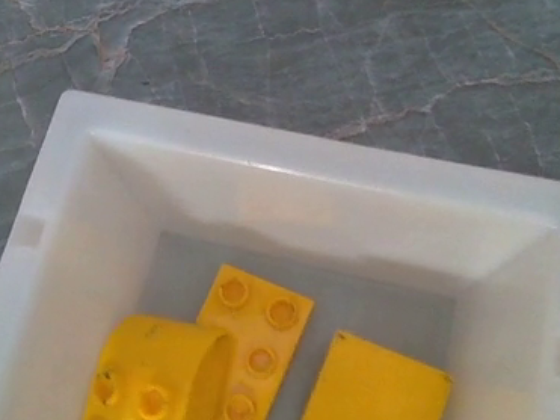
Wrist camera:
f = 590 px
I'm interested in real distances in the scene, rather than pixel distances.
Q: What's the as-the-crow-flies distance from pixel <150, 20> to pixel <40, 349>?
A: approx. 0.151 meters
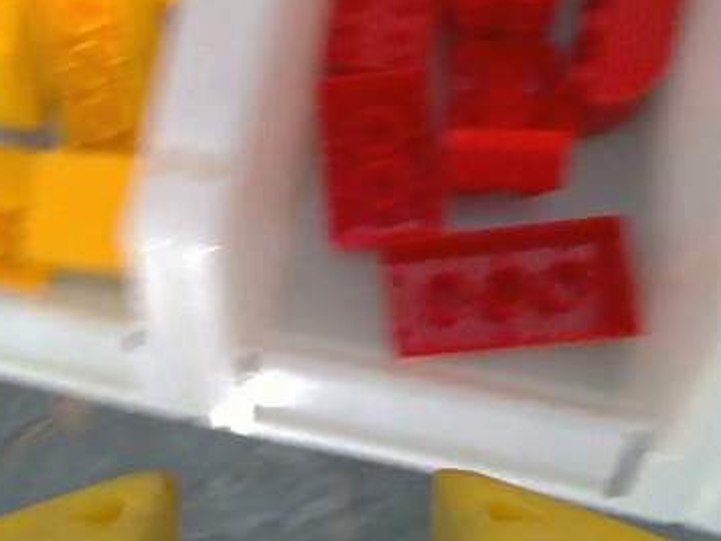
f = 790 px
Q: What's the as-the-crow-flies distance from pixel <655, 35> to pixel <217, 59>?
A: approx. 0.117 meters
